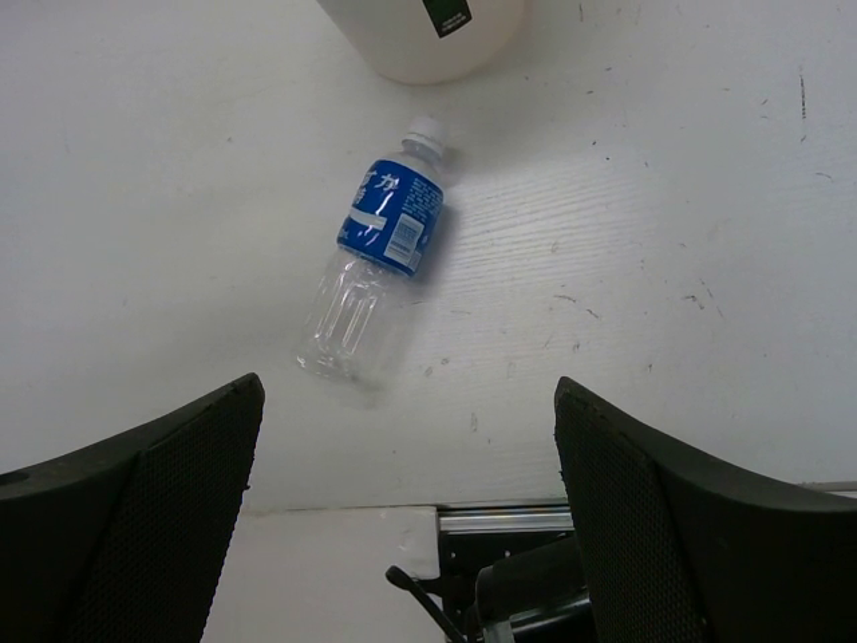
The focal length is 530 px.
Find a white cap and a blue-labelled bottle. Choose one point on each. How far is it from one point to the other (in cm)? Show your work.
White cap: pixel (430, 133), depth: about 38.9 cm
Blue-labelled bottle: pixel (352, 335), depth: about 43.3 cm
Difference in the image plane: about 16.4 cm
Depth difference = 43.3 - 38.9 = 4.4 cm
Total distance = sqrt(difference in the image plane^2 + depth difference^2) = sqrt(16.4^2 + 4.4^2) = 17.0 cm
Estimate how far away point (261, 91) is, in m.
0.490
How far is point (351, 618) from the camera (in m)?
0.403
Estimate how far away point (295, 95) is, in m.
0.479
